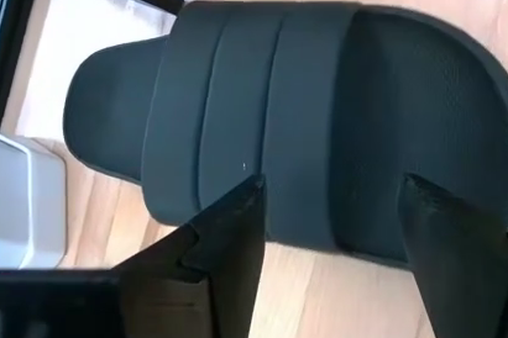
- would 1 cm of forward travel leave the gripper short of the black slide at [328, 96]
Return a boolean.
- true
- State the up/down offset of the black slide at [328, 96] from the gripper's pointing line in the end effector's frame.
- up 2.2 cm
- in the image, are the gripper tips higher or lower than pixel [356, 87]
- lower
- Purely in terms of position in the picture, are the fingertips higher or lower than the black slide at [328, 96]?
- lower
